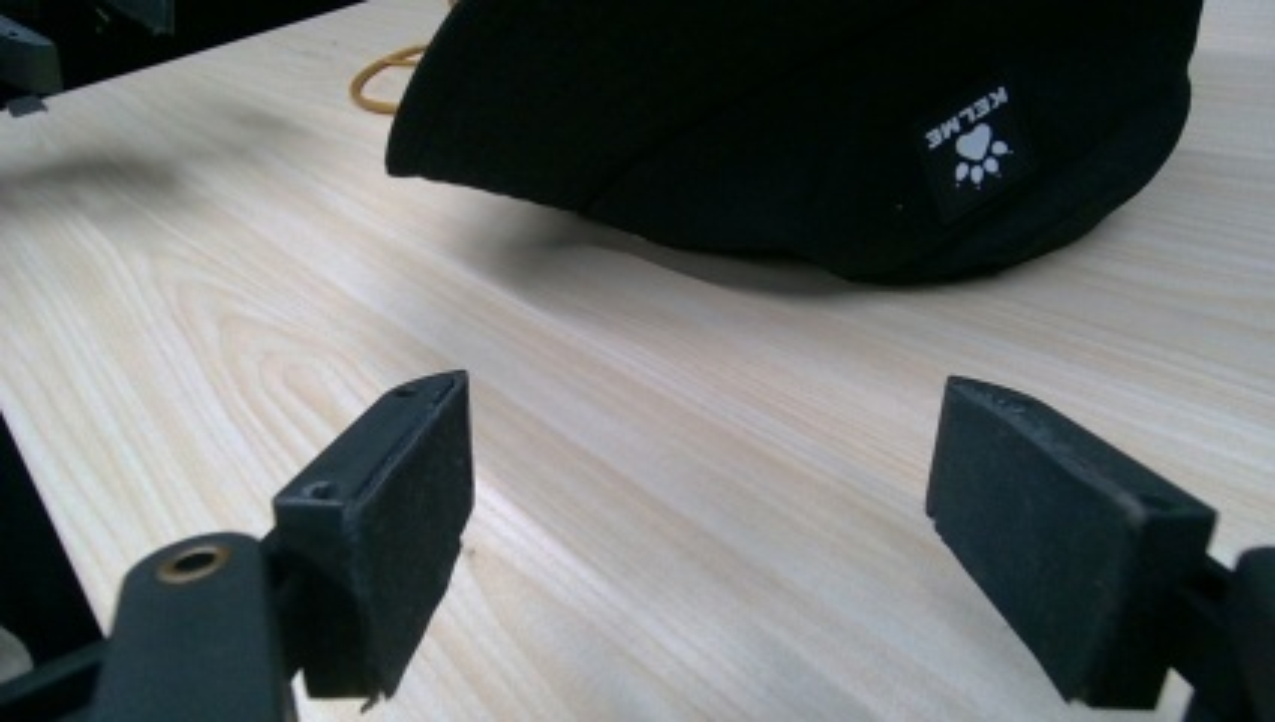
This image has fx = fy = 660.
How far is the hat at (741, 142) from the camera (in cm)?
20.2
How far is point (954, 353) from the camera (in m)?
0.180
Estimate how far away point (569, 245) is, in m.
0.249
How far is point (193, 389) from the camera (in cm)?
21.5
